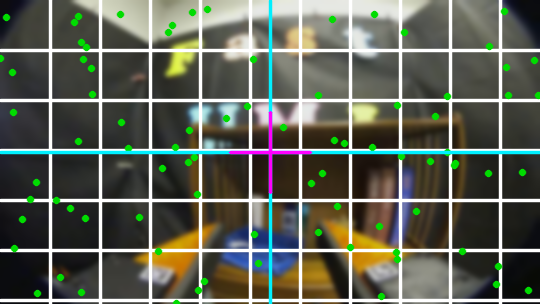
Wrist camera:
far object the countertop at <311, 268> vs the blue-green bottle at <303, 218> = blue-green bottle
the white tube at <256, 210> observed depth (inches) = 24.7
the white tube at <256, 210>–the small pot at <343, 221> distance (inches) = 11.1
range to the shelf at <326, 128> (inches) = 13.3
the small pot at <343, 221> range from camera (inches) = 22.1
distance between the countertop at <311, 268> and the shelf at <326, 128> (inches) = 15.0
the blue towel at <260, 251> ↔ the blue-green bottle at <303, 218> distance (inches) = 8.4
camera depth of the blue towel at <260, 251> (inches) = 16.8
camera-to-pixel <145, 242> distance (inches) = 43.5
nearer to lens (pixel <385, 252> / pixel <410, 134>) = pixel <385, 252>
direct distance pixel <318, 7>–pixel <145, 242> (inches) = 103.5
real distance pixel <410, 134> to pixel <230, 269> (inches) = 23.6
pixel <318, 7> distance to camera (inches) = 51.5
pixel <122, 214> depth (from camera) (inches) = 38.4
